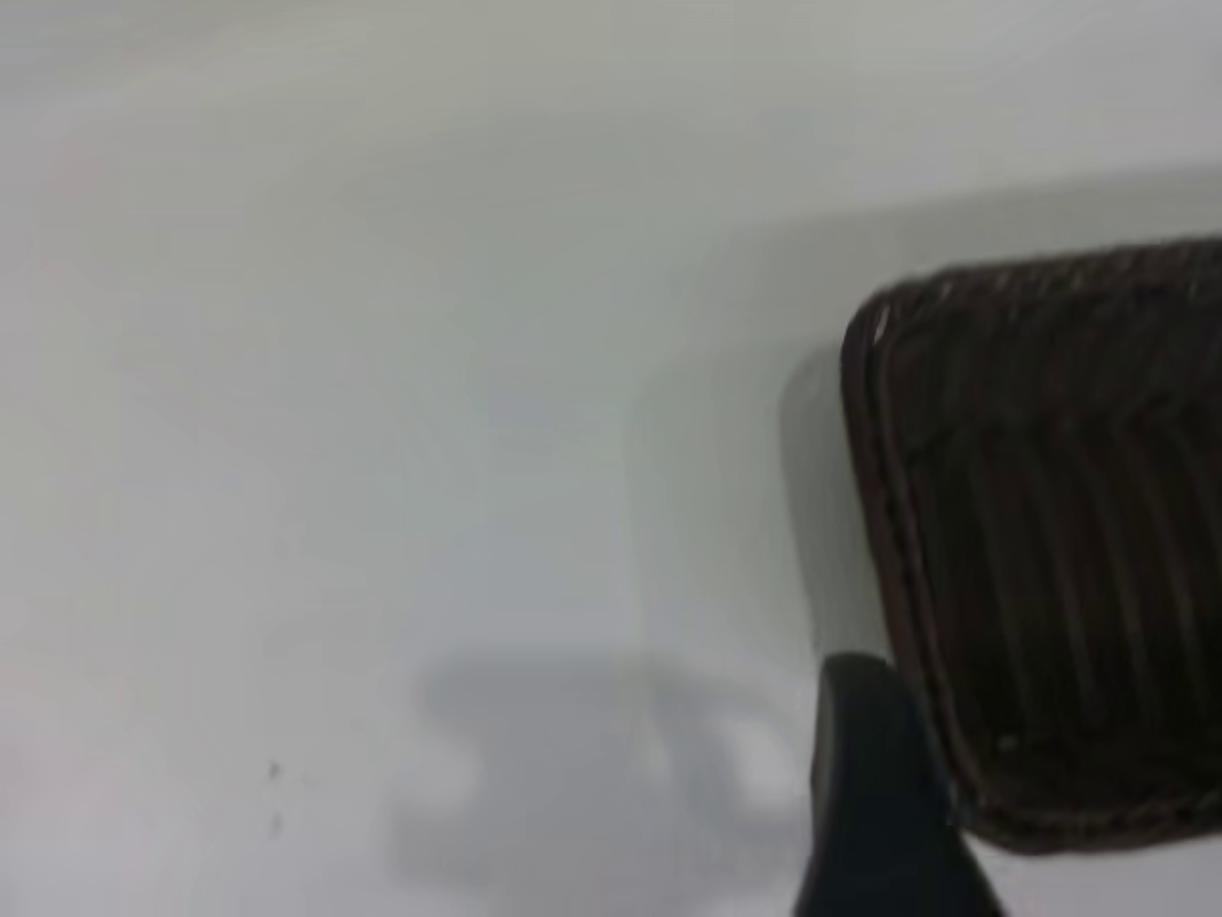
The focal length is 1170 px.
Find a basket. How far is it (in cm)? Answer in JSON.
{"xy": [1049, 553], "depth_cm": 47.5}
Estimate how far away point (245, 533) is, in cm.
49.0
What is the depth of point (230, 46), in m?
0.545
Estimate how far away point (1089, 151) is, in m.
0.533
